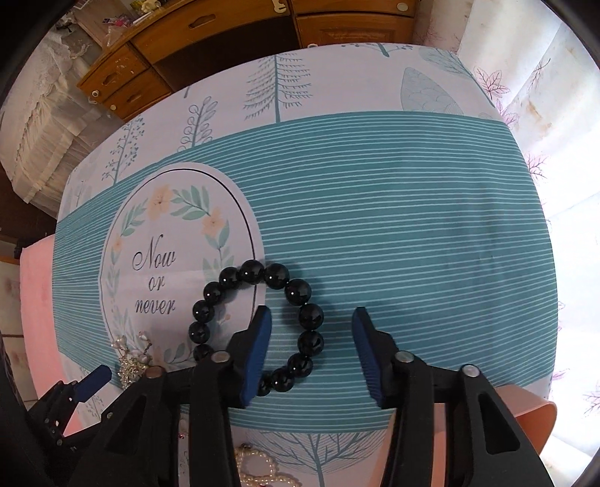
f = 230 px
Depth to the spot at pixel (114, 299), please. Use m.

0.157 m

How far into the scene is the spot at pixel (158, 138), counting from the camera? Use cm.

17.7 cm

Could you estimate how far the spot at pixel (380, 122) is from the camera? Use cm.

14.3 cm

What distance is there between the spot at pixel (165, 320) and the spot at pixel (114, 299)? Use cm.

7.8 cm

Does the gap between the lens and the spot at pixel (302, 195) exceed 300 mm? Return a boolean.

false

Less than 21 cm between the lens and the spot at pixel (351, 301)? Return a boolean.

true

